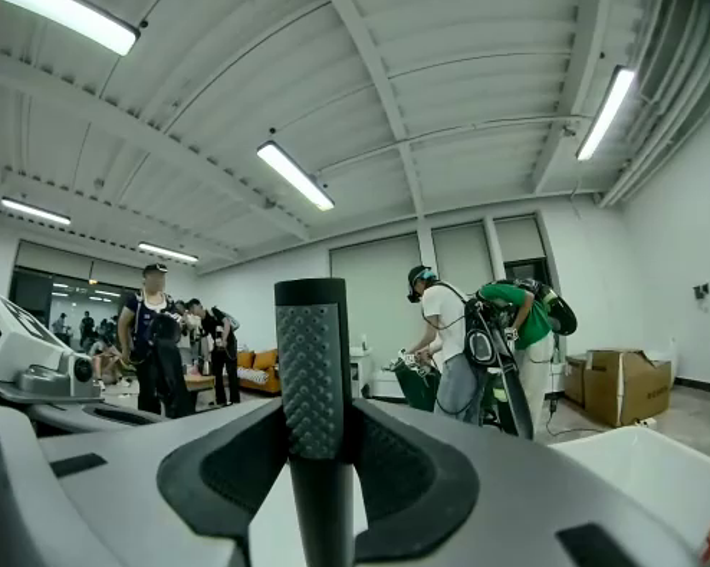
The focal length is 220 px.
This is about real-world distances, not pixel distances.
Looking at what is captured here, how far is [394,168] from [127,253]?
5.915 meters

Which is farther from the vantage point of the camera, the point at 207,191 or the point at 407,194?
the point at 407,194

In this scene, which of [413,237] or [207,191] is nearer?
[207,191]

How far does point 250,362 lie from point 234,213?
2868mm

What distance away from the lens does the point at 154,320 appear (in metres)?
0.890

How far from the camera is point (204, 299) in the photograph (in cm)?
498.9

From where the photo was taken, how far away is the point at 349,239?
3.907 meters

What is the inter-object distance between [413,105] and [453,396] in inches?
91.86

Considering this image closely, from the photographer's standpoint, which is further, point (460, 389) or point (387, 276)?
point (387, 276)

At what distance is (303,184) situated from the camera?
7.298 ft

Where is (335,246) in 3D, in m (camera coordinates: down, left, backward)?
(-0.695, 0.350, -3.984)

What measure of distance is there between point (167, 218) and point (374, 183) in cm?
343.1

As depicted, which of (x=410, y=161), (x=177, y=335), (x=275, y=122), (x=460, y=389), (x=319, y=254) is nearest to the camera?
(x=177, y=335)

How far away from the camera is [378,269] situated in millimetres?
3687

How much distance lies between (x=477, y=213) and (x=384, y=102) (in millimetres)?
2390

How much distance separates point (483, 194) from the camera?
2.972 m

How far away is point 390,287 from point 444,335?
2354mm

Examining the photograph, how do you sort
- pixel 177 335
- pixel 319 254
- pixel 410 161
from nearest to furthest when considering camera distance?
pixel 177 335 < pixel 410 161 < pixel 319 254

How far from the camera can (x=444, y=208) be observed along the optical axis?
3.155 metres

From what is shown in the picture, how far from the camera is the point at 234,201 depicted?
9.193ft

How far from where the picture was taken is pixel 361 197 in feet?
10.276

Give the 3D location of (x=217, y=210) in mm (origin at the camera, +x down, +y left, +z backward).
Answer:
(-1196, 2125, -2916)

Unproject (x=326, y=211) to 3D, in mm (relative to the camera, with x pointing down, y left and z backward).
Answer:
(-1171, 435, -3416)
